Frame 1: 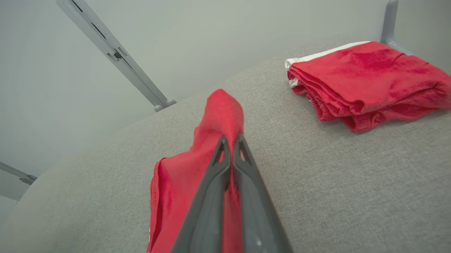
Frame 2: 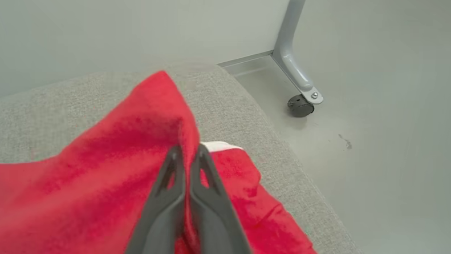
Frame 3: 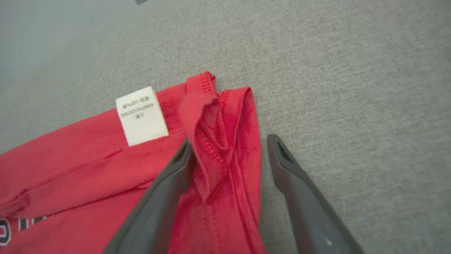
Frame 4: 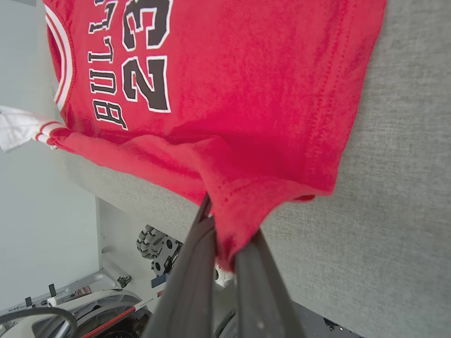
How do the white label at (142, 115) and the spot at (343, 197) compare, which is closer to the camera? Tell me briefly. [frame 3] The spot at (343, 197).
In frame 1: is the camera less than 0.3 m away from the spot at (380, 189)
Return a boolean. True
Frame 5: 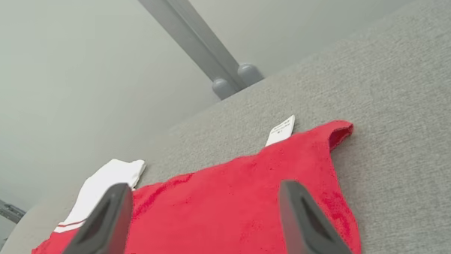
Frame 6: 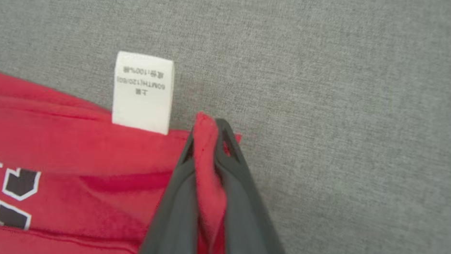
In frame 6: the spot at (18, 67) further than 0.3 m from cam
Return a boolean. False
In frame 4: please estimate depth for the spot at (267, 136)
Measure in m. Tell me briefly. Approximately 0.146 m.
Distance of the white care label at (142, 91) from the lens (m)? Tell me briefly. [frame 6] Around 0.098 m.
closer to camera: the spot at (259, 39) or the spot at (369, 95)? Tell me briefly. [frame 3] The spot at (369, 95), it seems.
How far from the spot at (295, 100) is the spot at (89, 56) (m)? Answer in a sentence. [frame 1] It comes to 0.731 m.
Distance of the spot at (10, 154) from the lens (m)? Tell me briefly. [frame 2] 0.221 m, roughly.
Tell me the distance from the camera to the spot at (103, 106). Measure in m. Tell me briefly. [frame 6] Approximately 0.145 m.
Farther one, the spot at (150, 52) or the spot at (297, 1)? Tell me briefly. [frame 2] The spot at (297, 1).
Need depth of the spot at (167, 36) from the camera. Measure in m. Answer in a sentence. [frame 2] The spot at (167, 36) sits about 0.623 m away.
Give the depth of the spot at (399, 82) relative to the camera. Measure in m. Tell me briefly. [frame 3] 0.091 m from the camera.
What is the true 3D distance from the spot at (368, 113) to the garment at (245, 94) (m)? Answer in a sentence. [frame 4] They're about 0.070 m apart.
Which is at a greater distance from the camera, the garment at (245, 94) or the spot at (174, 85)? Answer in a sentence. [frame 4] The farther one is the spot at (174, 85).
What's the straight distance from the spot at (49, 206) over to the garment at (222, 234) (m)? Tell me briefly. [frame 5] Close to 0.454 m.
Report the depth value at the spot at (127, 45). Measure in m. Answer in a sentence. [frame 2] It's roughly 0.589 m from the lens.
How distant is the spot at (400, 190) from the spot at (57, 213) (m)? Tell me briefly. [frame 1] Close to 0.573 m.
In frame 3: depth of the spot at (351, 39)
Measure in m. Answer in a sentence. It's roughly 0.111 m from the lens.
